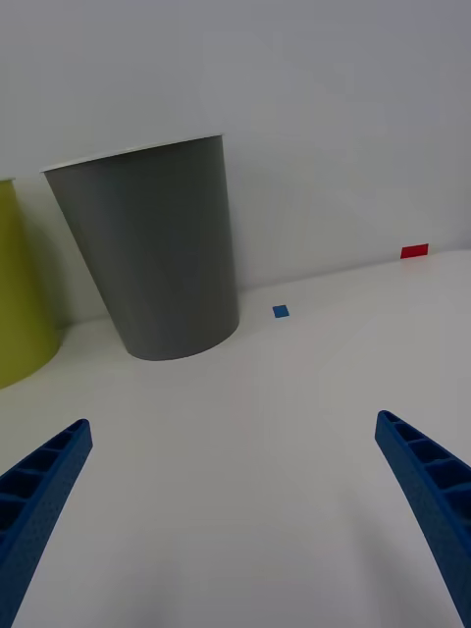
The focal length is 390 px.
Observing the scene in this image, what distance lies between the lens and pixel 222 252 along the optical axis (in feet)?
1.437

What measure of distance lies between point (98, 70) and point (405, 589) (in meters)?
0.586

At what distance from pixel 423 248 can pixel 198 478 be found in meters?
0.526

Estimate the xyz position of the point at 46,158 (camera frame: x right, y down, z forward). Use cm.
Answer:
(-25.3, -21.1, 51.5)

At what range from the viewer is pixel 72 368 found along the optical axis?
477 millimetres

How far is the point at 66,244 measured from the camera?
56.8 centimetres

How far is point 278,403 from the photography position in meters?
0.344

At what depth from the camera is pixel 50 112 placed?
492 millimetres

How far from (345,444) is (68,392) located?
303 millimetres

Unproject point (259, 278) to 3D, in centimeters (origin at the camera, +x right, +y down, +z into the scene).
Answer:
(4.1, -5.9, 61.8)

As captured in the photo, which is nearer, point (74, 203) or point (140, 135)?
point (74, 203)

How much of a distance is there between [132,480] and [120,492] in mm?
12

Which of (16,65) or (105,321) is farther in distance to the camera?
(105,321)

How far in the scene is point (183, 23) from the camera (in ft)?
1.514

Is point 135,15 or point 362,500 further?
point 135,15

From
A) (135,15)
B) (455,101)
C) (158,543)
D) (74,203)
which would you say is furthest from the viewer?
(455,101)

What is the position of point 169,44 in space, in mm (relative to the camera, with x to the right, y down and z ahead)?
(-80, -334, 470)

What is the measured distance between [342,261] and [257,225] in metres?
0.152

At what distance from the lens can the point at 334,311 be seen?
19.38 inches

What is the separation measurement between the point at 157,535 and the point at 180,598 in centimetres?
4.4

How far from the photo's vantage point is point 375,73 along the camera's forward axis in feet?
1.646

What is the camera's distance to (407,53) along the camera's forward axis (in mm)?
495

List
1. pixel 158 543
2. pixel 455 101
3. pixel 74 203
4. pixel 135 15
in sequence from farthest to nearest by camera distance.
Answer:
pixel 455 101, pixel 135 15, pixel 74 203, pixel 158 543
